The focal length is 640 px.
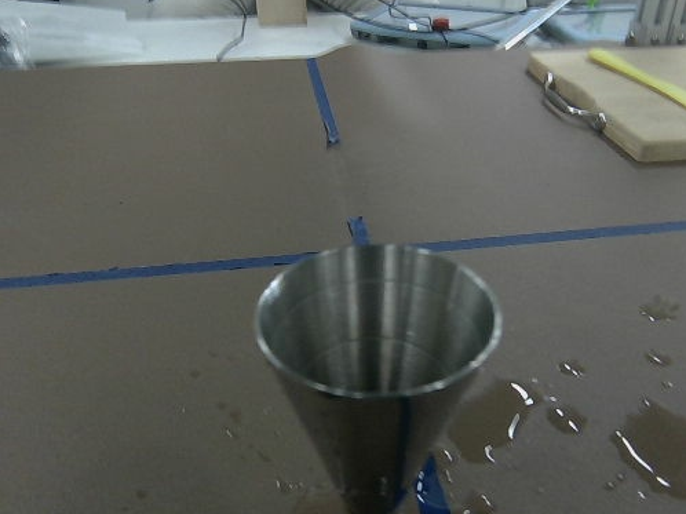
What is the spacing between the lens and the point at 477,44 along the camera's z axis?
1.044 metres

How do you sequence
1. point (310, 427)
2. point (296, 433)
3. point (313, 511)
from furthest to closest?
1. point (296, 433)
2. point (313, 511)
3. point (310, 427)

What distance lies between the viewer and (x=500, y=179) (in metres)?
0.430

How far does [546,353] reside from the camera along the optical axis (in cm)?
28.2

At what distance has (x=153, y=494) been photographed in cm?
22.6

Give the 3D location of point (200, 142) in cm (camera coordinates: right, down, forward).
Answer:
(-10.7, -8.6, 49.0)

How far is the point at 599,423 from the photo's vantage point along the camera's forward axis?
24.6cm

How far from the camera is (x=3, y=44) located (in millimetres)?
930

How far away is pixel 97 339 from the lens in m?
0.298

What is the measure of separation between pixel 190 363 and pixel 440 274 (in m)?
0.178

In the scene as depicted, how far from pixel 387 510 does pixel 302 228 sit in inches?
9.57

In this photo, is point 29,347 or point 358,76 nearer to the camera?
point 29,347

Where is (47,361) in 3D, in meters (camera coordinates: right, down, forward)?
(-0.129, 0.046, 0.286)

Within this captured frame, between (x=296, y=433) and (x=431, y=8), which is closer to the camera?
(x=296, y=433)

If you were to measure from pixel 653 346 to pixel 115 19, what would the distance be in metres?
1.089

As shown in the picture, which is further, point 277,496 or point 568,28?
point 568,28

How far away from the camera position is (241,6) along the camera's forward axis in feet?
4.738

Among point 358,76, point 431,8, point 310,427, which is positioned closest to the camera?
point 310,427

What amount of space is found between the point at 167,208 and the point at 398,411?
12.39 inches

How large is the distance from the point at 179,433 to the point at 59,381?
6.4cm

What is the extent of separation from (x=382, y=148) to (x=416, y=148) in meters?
0.026

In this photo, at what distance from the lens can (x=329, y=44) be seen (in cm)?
112.2

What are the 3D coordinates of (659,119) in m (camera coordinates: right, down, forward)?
(0.238, -0.104, 0.473)
